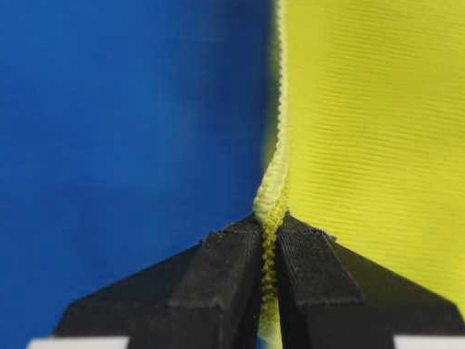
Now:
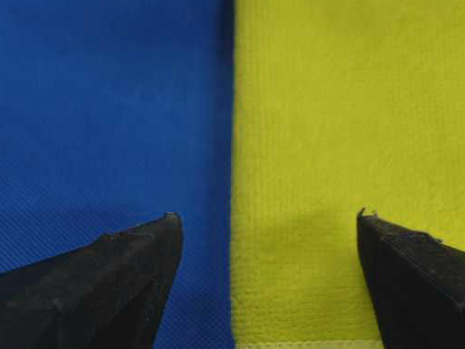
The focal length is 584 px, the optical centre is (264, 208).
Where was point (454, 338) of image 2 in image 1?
on the gripper
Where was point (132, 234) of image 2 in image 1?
on the gripper
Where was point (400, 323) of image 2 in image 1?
on the gripper
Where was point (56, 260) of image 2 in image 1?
on the gripper
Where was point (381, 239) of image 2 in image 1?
on the gripper
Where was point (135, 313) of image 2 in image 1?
on the gripper
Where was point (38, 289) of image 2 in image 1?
on the gripper
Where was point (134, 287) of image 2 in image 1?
on the gripper
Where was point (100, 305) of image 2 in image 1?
on the gripper
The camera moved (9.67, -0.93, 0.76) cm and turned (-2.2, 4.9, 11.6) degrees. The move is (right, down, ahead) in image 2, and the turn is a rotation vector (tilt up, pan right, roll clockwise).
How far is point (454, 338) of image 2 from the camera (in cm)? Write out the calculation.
Match in image 1: it moves with the camera, so can't triangulate
Depth by eye: about 9.7 cm
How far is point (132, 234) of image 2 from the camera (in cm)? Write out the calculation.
Match in image 1: it moves with the camera, so can't triangulate
Depth by eye: about 13.8 cm
